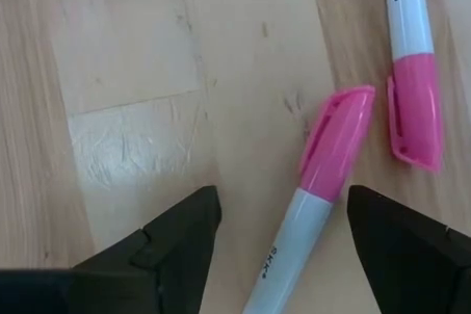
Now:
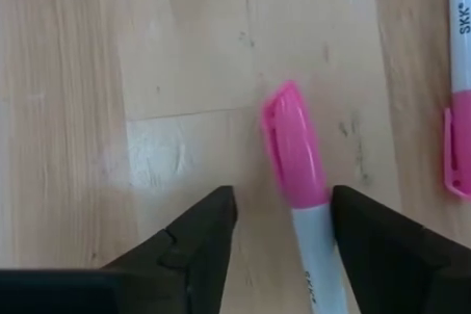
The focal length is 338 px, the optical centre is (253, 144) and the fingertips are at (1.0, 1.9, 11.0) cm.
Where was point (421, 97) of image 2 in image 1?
[364, 66]
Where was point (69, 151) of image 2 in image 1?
[12, 153]
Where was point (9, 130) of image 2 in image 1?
out of view
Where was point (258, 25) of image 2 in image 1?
[195, 7]
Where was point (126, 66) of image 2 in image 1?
[63, 62]
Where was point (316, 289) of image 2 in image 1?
[274, 266]
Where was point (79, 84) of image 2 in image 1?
[17, 85]
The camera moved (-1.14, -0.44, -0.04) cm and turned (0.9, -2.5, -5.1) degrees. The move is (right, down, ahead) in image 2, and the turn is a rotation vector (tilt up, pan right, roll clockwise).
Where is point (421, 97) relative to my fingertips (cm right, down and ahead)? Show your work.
Match in image 1: (364, 66)
Lens distortion: small
Corrected for the turn = (364, 66) rotated by (-0.9, 2.5, 5.1) degrees = (387, 81)
Parallax in x = 387 - 421 = -34 px
Pixels from centre = 387 - 253 = 134 px
Depth = (focal length × move right - pixels from centre × move ahead) / parallax = (338 × (-1.14) - 134 × (-0.04)) / (-34) = (-385.32 - (-5.36)) / (-34) = -379.96 / (-34) = 11.2 cm
Right of the camera = (x - centre x) × depth / focal length = (421 - 253) × 11.2 / 338 = 5.6 cm
Down from the camera = (y - centre y) × depth / focal length = (97 - 144) × 11.2 / 338 = -1.6 cm
From the fingertips = (right, down, depth) - fingertips = (5.6, -1.6, 11.2) - (1.0, 1.9, 11.0) = (4.6, -3.5, 0.2) cm
Would the fingertips close on that exact spot? no
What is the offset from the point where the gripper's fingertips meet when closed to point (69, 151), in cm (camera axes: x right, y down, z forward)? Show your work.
Match in image 1: (12, 153)
Lens distortion: small
Corrected for the turn = (12, 153) rotated by (-0.9, 2.5, 5.1) degrees = (33, 138)
Parallax in x = 33 - 69 = -36 px
Pixels from centre = 33 - 253 = -220 px
Depth = (focal length × move right - pixels from centre × move ahead) / parallax = (338 × (-1.14) - (-220) × (-0.04)) / (-36) = (-385.32 - 8.8) / (-36) = -394.12 / (-36) = 10.9 cm
Right of the camera = (x - centre x) × depth / focal length = (69 - 253) × 10.9 / 338 = -5.9 cm
Down from the camera = (y - centre y) × depth / focal length = (151 - 144) × 10.9 / 338 = 0.2 cm
From the fingertips = (right, down, depth) - fingertips = (-5.9, 0.2, 10.9) - (1.0, 1.9, 11.0) = (-6.9, -1.7, -0.1) cm
Would the fingertips close on that exact spot? no
